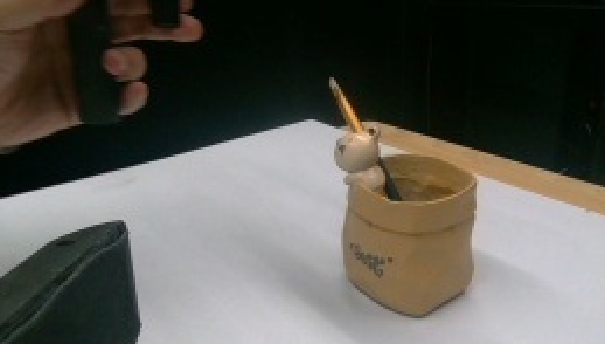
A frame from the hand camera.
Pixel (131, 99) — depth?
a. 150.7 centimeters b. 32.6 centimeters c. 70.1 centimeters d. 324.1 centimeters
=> b
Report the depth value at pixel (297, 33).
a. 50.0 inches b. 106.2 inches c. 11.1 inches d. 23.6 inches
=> a
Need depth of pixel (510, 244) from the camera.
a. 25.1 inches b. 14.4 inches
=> b
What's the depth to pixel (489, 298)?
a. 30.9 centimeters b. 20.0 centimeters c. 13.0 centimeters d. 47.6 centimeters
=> a
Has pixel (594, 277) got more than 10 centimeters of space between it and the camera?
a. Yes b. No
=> a
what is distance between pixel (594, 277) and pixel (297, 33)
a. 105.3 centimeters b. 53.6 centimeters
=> a
